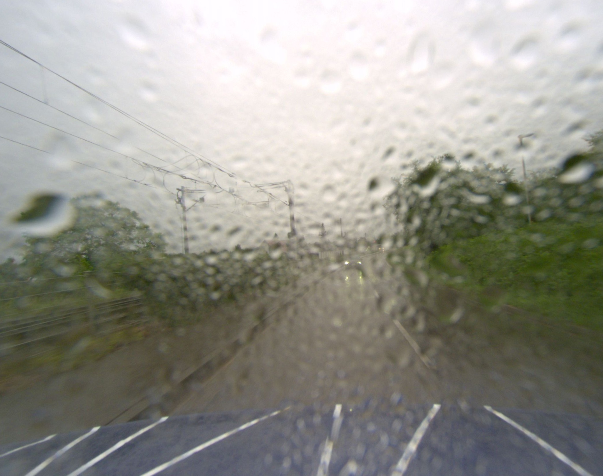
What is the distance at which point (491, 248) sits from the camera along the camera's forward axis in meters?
11.3

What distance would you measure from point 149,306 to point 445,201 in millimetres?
21136

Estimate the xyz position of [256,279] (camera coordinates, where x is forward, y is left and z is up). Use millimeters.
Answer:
(12382, 1764, -1760)

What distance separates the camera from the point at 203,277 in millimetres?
8021

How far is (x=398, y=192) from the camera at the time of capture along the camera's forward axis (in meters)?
26.1

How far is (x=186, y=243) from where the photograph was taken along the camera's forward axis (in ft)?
75.4

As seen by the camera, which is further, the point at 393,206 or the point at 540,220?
the point at 393,206

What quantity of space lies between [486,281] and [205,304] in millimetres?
9387

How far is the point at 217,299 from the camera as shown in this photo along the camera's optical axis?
8.63 m

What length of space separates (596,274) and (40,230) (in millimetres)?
42028

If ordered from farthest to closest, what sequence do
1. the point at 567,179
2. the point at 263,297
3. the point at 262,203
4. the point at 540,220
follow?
the point at 262,203 → the point at 540,220 → the point at 567,179 → the point at 263,297

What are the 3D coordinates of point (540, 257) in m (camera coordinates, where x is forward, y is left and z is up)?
(7.62, -7.02, -0.56)

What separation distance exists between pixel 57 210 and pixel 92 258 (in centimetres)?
718

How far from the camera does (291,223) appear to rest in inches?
843

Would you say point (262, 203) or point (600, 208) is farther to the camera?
point (262, 203)

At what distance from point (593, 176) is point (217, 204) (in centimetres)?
2236

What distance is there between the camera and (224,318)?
884 cm

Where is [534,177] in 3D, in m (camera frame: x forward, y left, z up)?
(17.49, -15.36, 3.97)

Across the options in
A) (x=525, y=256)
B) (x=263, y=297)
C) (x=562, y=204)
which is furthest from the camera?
(x=562, y=204)

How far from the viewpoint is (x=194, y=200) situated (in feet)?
65.1

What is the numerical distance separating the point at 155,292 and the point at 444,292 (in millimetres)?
10511

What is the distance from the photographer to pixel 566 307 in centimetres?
584

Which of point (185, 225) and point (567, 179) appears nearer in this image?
point (567, 179)
